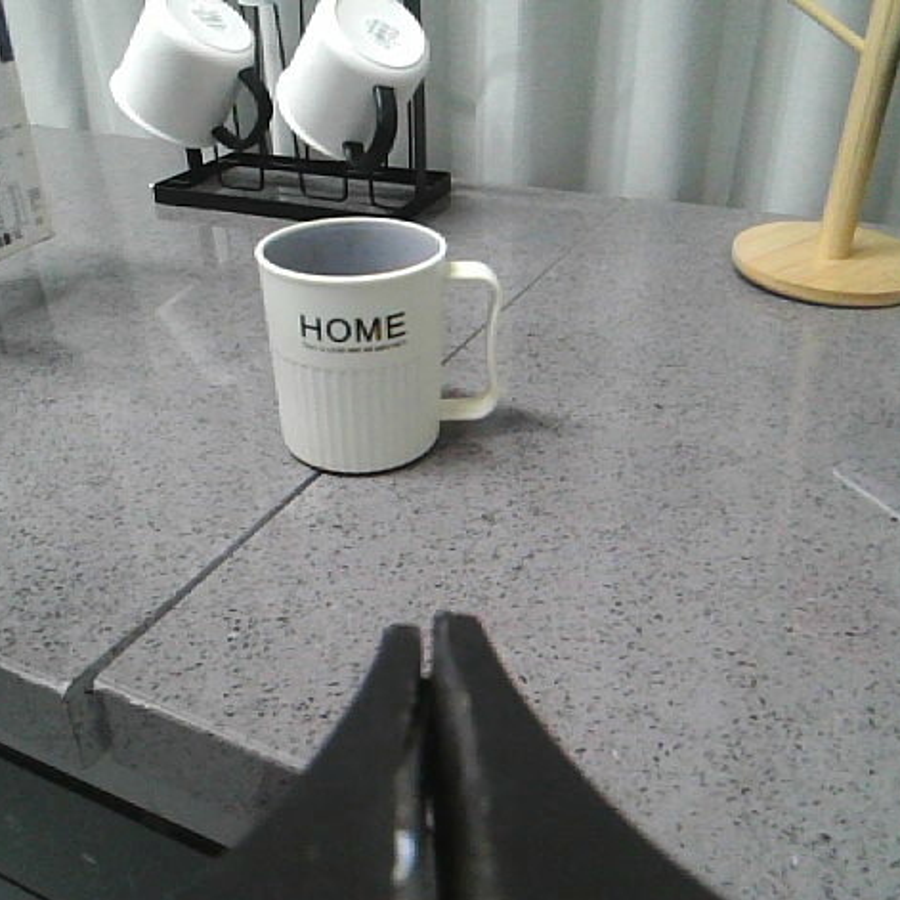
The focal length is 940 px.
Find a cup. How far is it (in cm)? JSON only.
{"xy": [352, 285], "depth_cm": 37.5}
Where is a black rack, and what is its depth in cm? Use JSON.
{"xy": [268, 182], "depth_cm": 84.0}
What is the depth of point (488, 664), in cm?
10.0
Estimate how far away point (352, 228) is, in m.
0.44
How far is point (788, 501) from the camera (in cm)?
40.3
